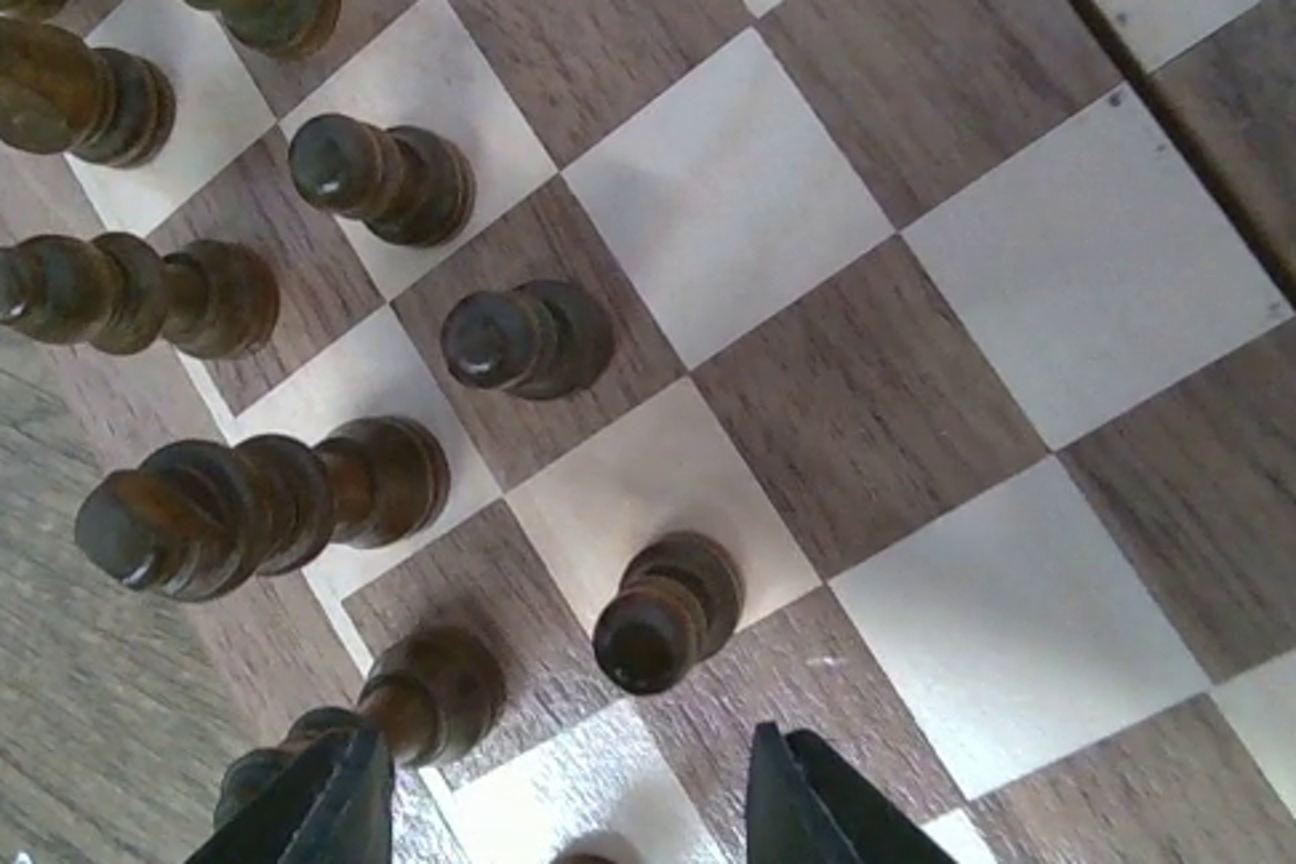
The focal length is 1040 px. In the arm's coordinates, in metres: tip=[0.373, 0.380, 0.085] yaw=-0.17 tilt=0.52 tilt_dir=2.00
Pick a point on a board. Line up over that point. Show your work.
Board: at (961, 142)
Where the gripper would land: (662, 679)
Error right in the image ≈ 0.035 m
Error up in the image ≈ 0.066 m
Image right, in the arm's axes = (cos(yaw), sin(yaw)) = (cos(-0.17), sin(-0.17)) = (0.986, -0.169)
Image up, in the arm's axes = (-sin(yaw), cos(yaw)) = (0.169, 0.986)
Move = error right · image right + error up · image up = 0.035 · (0.986, -0.169) + 0.066 · (0.169, 0.986) = (0.046, 0.059) m
Target = tip + move = (0.373, 0.380) + (0.046, 0.059) = (0.419, 0.439) m
Length of the move = √(0.046² + 0.059²) = 0.075 m
Already lined up (within 0.02 m)? 0.075 ≥ 0.02, so no
